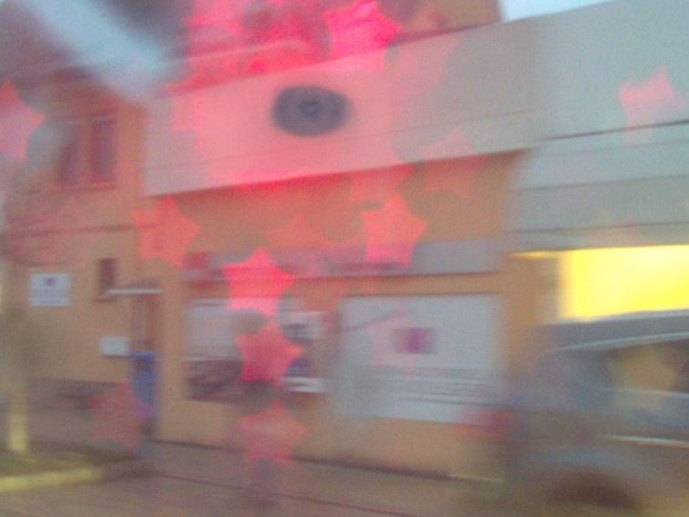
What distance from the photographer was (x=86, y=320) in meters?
20.4

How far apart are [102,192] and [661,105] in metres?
13.5

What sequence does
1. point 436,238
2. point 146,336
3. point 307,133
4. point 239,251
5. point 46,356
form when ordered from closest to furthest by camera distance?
point 436,238 < point 307,133 < point 239,251 < point 146,336 < point 46,356

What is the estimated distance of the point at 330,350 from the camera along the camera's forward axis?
12.1 meters

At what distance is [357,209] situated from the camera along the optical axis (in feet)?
40.0

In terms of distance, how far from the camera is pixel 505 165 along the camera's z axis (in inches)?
427

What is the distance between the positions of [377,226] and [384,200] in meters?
0.32

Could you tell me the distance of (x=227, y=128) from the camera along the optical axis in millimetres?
13584

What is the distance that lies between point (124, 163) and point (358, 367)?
10009mm

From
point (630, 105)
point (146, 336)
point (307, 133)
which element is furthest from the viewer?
point (146, 336)

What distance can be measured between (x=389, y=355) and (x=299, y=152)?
9.53ft

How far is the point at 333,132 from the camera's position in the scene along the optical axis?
1200 cm

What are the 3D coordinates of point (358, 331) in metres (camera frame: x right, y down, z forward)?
(0.17, 0.90, 12.11)

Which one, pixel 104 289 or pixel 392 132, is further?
pixel 104 289

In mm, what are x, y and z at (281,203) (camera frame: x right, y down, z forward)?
(-864, -724, 13059)

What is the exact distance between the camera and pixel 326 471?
39.5ft

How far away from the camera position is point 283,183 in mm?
12803

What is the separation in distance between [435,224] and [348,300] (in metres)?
1.60

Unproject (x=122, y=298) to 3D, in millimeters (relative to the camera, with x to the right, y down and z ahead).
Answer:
(-4350, 776, 18581)

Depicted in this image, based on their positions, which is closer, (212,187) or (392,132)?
(392,132)

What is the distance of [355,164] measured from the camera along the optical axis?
12.0 metres

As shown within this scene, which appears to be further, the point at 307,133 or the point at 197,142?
the point at 197,142

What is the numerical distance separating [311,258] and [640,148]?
4.76 m
